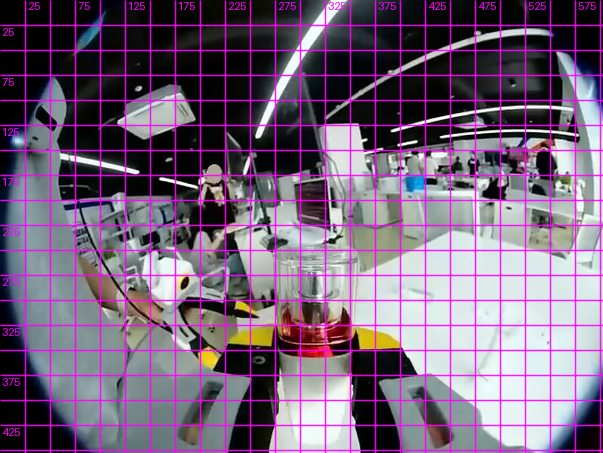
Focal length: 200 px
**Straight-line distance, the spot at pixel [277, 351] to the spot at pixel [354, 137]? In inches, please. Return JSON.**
{"estimate_in": 205.8}

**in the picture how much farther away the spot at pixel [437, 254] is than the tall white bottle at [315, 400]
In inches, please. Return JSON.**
{"estimate_in": 26.1}

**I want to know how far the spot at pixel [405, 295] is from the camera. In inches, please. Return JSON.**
{"estimate_in": 20.8}

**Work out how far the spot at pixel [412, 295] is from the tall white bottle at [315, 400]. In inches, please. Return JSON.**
{"estimate_in": 20.5}

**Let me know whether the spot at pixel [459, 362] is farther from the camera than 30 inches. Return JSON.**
{"estimate": false}

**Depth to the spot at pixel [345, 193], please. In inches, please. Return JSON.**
{"estimate_in": 182.3}

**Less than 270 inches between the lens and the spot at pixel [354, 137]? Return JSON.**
{"estimate": true}

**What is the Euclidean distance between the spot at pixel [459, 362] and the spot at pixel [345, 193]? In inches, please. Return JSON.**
{"estimate_in": 180.2}

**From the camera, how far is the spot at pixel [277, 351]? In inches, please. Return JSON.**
{"estimate_in": 3.3}

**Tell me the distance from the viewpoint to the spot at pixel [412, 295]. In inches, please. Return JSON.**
{"estimate_in": 20.2}

